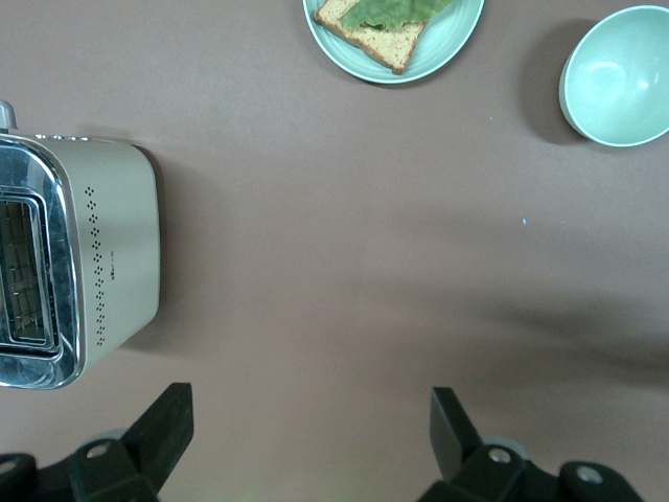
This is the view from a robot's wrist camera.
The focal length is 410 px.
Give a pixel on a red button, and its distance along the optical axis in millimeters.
The camera can't see the red button from here.

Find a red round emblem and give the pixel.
The camera can't see the red round emblem from here.

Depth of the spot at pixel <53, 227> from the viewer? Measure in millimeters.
It's 362 mm away.

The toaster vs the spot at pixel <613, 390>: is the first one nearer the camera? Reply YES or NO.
YES

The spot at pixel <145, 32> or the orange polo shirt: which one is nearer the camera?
This image doesn't seem to have an orange polo shirt in it.

